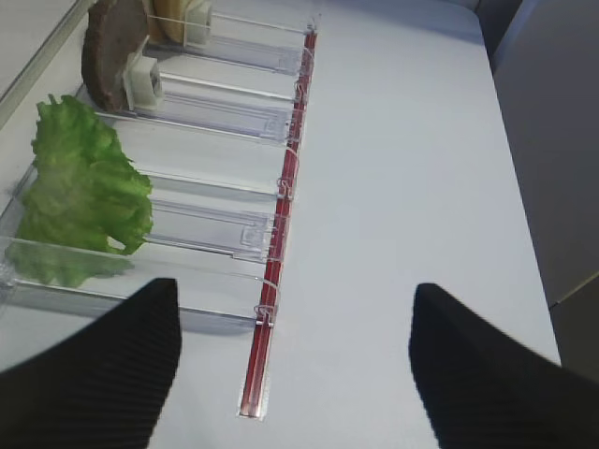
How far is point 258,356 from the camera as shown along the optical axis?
1.033 ft

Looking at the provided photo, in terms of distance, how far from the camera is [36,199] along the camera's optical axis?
1.001 feet

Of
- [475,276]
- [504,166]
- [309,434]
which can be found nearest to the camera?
[309,434]

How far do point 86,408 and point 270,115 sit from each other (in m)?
0.405

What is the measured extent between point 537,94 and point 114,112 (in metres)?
0.600

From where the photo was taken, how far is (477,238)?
400 mm

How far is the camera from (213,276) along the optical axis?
0.341m

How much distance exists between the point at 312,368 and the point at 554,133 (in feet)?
2.017

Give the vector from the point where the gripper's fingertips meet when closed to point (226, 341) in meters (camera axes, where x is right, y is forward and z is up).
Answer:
(-0.052, 0.194, -0.066)

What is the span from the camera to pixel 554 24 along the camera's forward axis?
606mm

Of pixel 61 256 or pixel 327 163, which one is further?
pixel 327 163

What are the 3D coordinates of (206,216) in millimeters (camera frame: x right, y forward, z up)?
(-78, 371, -5)

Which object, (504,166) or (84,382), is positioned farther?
(504,166)

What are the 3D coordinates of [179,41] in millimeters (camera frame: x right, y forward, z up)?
(-130, 487, 179)

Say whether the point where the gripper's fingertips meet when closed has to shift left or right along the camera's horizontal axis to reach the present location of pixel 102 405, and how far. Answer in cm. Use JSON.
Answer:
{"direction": "left", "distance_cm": 3.3}

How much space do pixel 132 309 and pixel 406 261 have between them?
1.006 feet

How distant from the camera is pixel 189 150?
0.414 m

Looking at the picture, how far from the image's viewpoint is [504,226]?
1.352ft

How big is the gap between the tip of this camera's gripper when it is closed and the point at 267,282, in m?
0.208

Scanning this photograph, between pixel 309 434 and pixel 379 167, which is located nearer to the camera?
pixel 309 434

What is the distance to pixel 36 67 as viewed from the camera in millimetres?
451

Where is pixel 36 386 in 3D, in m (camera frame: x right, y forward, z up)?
(-0.039, 0.068, -0.026)

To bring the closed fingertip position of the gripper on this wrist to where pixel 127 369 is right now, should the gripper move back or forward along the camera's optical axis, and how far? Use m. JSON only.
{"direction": "back", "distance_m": 0.034}

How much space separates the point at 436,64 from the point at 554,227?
47.8 centimetres

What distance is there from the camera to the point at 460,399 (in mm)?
92

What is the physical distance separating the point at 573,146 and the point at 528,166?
9.0 cm

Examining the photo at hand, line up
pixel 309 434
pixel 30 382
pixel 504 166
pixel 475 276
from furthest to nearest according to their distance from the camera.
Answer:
pixel 504 166
pixel 475 276
pixel 309 434
pixel 30 382
